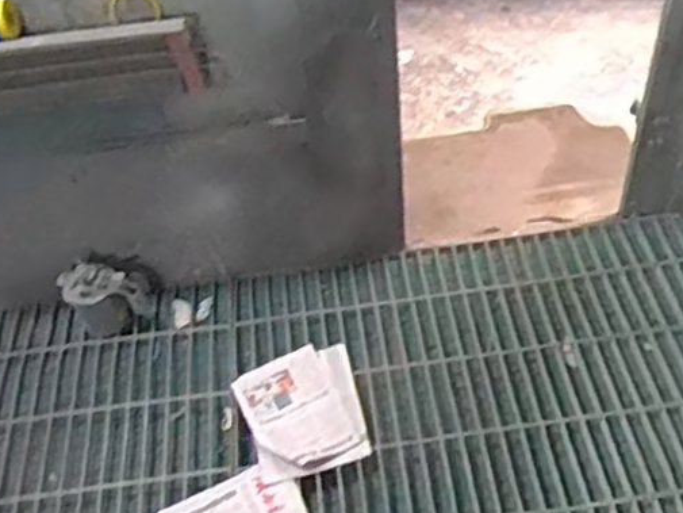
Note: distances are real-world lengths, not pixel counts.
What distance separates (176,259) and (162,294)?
106mm

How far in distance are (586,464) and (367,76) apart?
926mm

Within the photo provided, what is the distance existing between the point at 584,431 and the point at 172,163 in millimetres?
1053

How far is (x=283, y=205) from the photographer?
6.162 ft

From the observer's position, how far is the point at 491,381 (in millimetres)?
1831

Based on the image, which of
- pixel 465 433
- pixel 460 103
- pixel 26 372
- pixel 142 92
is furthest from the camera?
pixel 460 103

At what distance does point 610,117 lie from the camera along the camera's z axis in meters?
2.769

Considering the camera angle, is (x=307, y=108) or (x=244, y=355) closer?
(x=307, y=108)

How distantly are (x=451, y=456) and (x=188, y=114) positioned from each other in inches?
35.51

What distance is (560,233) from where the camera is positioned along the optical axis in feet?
6.820

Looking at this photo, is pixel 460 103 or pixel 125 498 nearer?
pixel 125 498

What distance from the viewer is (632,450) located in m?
1.657

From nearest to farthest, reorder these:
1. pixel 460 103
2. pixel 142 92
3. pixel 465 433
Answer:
1. pixel 142 92
2. pixel 465 433
3. pixel 460 103

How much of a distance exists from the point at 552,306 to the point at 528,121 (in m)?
1.097

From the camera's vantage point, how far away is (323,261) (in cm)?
202.5

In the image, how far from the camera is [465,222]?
7.923 ft

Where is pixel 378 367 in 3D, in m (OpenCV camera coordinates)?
(0.087, 0.260, 1.898)

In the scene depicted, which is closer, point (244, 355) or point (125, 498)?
point (125, 498)

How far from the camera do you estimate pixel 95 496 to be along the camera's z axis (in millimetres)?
1693

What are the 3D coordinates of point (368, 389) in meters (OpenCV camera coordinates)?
(0.063, 0.301, 1.842)

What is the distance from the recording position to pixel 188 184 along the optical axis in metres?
1.791

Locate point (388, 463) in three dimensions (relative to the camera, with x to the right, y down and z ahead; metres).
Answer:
(0.100, 0.433, 1.702)

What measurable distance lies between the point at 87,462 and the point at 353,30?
3.575 ft
